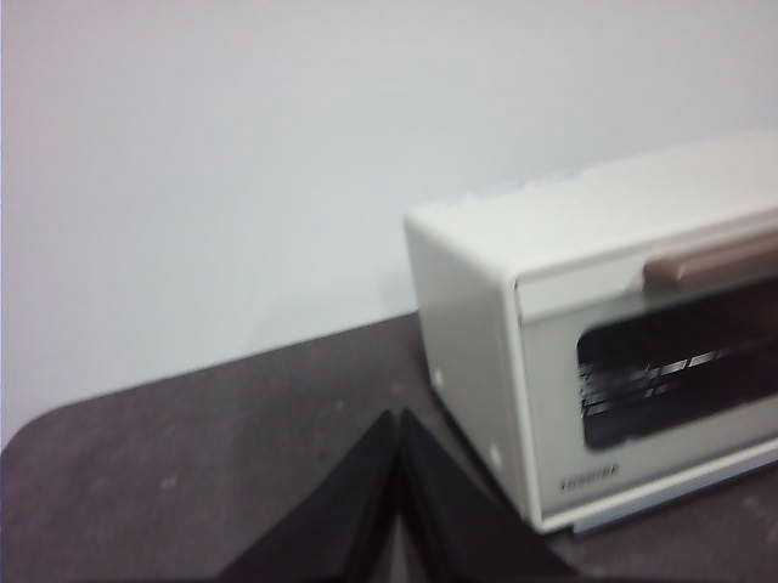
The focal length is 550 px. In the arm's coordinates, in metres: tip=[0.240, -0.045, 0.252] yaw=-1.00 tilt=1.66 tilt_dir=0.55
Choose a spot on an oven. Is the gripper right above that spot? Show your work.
Oven: pixel (486, 329)
Where the gripper would land: below the picture
Error right in the picture ≈ 0.040 m
Error up in the picture ≈ 0.199 m
Picture right, in the arm's axes = (cos(yaw), sin(yaw)) = (cos(-1.00), sin(-1.00)) = (0.540, -0.841)
Picture up, in the arm's axes = (-sin(yaw), cos(yaw)) = (0.841, 0.540)
Move = error right × picture right + error up × picture up = 0.040 × (0.540, -0.841) + 0.199 × (0.841, 0.540) = (0.189, 0.074) m
Goal = tip + move = (0.240, -0.045) + (0.189, 0.074) = (0.429, 0.029) m
Length of the move = √(0.189² + 0.074²) = 0.203 m
Lined up (within 0.02 m)? 0.203 ≥ 0.02, so no
